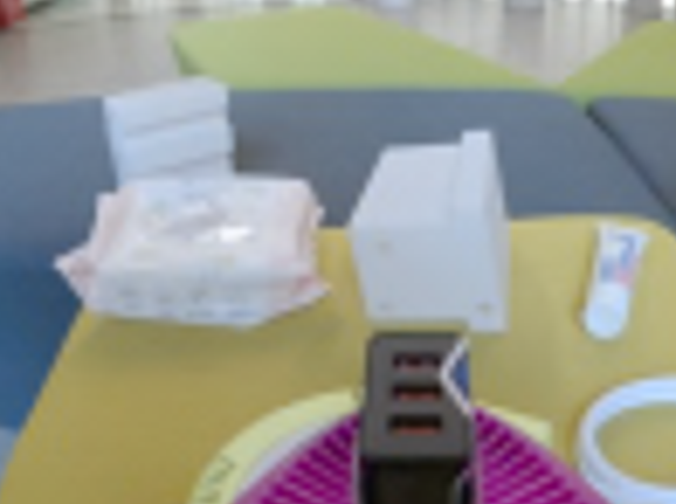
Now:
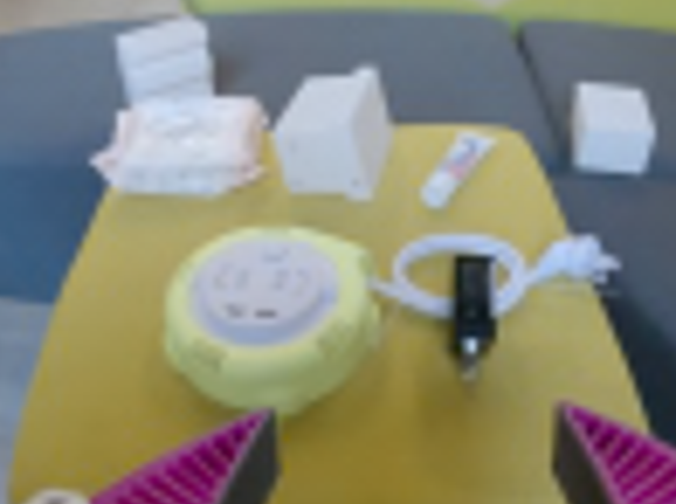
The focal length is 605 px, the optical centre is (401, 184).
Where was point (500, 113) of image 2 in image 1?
[620, 202]
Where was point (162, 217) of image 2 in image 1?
[166, 360]
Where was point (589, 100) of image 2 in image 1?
out of view
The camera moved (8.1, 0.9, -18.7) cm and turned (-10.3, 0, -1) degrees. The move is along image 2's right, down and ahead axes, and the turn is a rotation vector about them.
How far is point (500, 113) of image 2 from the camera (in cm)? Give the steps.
Same point in image 1: (620, 202)
Lens distortion: too large to triangulate
Depth by eye ≈ 74.0 cm
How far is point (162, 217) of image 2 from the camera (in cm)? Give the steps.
Same point in image 1: (166, 360)
Lens distortion: too large to triangulate
Depth by eye ≈ 49.9 cm
